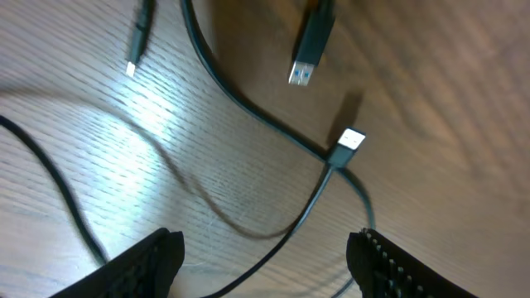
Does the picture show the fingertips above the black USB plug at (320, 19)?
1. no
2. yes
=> 1
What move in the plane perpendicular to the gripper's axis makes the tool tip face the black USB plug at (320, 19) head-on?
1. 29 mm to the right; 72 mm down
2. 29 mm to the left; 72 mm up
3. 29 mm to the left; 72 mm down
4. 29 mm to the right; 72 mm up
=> 4
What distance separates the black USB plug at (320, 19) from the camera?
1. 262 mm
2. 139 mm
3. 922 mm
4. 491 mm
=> 2
